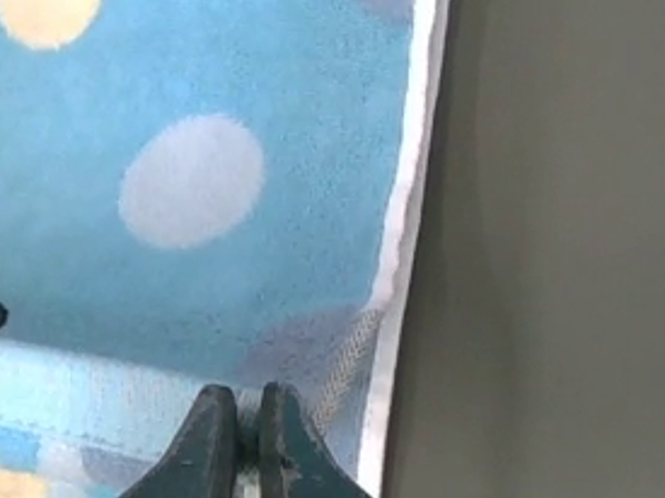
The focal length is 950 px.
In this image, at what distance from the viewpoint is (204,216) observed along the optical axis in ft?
0.89

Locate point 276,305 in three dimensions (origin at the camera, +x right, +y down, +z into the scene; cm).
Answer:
(-1.5, 1.5, 25.1)

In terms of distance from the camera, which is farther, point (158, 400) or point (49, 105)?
point (49, 105)

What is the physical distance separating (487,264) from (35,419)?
0.13 meters

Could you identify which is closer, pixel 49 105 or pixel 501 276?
pixel 501 276

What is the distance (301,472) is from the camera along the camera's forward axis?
105mm

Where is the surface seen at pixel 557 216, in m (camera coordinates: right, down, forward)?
(0.058, -0.008, 0.251)

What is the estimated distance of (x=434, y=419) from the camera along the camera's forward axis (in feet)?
0.82

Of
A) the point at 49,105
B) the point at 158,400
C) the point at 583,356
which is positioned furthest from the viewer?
the point at 49,105

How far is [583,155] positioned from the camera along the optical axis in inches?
9.94

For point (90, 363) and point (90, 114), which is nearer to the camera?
point (90, 363)

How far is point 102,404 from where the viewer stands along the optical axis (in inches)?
6.27

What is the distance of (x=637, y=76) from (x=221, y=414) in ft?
0.56

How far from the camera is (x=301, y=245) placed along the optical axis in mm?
257

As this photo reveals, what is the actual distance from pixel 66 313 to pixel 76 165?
0.159 feet

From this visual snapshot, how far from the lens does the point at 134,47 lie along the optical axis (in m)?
0.29

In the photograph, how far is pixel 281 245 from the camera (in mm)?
258

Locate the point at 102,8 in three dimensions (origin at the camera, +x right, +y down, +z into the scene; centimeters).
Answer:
(-7.2, -7.5, 29.5)

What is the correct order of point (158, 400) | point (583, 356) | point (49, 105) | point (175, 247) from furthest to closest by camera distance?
point (49, 105)
point (175, 247)
point (583, 356)
point (158, 400)

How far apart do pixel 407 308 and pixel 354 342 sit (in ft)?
0.09

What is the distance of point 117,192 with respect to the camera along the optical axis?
0.28 meters

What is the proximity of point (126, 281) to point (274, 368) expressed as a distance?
0.06 meters

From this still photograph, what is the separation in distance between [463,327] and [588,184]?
0.162ft
